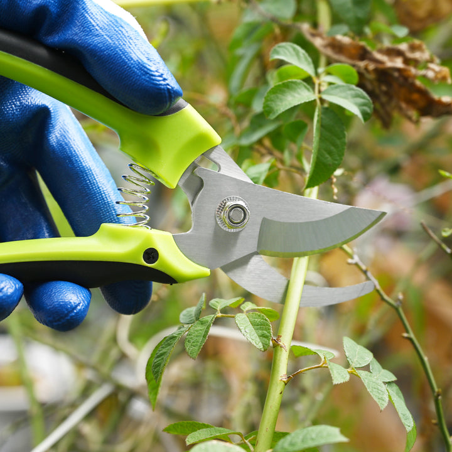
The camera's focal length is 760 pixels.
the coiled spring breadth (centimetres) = 1.2
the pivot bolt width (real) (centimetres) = 1.3
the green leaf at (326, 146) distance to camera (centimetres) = 28.9
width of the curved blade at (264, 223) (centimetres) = 2.5
